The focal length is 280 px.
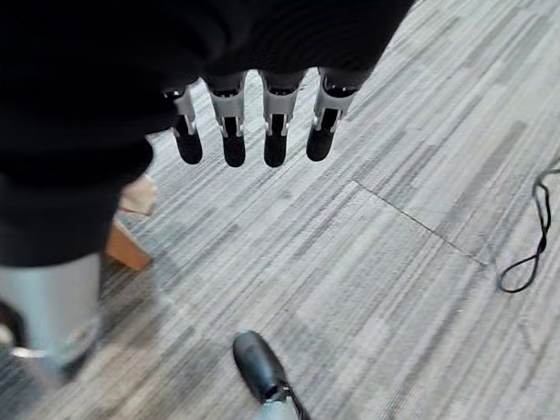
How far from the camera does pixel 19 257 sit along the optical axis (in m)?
0.118

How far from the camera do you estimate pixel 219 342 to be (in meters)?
0.553

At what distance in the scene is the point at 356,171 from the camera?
0.683m

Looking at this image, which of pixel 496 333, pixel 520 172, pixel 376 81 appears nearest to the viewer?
pixel 496 333

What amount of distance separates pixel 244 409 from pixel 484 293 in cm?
49.5

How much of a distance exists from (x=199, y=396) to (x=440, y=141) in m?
0.764

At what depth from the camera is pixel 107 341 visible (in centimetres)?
57.1

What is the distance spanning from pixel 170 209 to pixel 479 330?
0.681 meters

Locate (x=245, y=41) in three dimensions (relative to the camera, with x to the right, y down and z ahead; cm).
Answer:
(-0.7, -3.3, 5.7)

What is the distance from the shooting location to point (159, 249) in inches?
25.33

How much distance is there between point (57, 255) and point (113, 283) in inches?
23.04

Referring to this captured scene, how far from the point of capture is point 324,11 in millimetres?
55

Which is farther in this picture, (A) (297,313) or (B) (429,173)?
(B) (429,173)

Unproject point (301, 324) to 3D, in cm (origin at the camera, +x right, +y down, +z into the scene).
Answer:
(4.1, 22.6, 55.4)

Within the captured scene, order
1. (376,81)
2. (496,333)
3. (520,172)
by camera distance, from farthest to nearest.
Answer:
(376,81)
(520,172)
(496,333)

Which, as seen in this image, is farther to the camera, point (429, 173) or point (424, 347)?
point (429, 173)

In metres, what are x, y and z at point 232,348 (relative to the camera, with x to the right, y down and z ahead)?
(-0.093, 0.272, 0.546)

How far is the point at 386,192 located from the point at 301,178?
0.636 ft

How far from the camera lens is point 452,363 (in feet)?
1.659

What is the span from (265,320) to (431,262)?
35.2 cm

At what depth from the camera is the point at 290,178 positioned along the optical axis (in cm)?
68.9

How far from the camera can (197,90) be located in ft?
2.749
